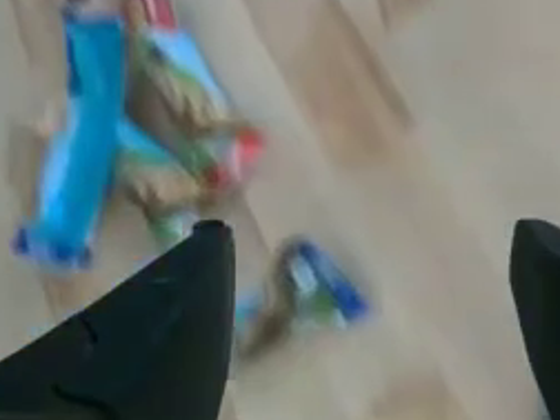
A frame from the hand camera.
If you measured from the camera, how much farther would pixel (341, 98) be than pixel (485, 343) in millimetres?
52 mm.
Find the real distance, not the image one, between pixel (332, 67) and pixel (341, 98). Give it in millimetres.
17 mm.
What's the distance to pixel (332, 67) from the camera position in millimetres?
335 mm.
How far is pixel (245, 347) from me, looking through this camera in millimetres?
303 mm.
